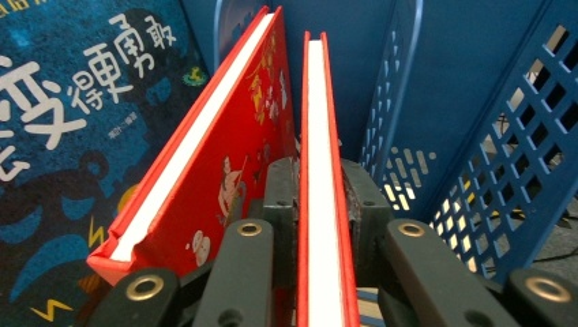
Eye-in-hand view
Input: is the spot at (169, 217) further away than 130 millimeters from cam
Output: No
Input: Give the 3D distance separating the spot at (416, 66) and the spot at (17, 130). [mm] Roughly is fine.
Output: Roughly 223 millimeters in a straight line.
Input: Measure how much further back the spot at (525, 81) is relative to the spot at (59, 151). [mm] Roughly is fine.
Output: That's about 37 millimeters.
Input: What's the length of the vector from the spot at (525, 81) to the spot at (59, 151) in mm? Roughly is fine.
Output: It comes to 253 millimeters.
